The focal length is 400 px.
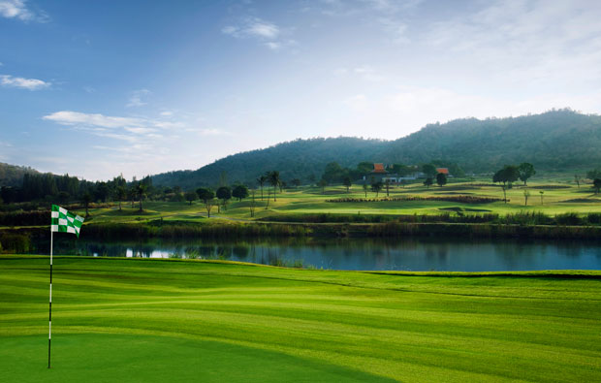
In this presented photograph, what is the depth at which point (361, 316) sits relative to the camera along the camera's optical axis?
9.80 meters

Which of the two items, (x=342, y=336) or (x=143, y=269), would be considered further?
(x=143, y=269)

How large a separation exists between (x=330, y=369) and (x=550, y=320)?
6021 mm

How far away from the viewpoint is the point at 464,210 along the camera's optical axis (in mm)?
58812

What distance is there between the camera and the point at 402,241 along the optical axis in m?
46.2

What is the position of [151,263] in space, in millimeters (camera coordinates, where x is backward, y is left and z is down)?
(-21391, 8055, 3883)

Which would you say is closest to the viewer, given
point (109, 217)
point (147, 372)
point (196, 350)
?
point (147, 372)

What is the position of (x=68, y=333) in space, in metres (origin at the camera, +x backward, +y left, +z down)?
(-8.41, 4.94, 3.01)

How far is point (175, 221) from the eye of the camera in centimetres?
6003

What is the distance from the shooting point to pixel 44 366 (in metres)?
6.28

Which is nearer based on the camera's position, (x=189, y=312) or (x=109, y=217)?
(x=189, y=312)

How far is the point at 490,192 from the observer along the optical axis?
77.5 meters

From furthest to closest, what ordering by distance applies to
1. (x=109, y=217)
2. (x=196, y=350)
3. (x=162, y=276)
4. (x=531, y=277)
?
1. (x=109, y=217)
2. (x=162, y=276)
3. (x=531, y=277)
4. (x=196, y=350)

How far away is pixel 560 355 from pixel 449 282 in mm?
8045

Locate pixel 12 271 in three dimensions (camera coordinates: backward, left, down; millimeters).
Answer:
(-18656, 13615, 3799)

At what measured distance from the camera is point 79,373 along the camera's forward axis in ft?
19.3

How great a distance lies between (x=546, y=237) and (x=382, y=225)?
1844cm

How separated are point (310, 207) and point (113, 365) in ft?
208

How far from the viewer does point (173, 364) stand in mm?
6320

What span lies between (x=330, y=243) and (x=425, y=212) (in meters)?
18.7

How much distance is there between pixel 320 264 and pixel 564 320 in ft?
86.5

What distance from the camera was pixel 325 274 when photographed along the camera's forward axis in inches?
734

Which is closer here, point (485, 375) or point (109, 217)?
point (485, 375)
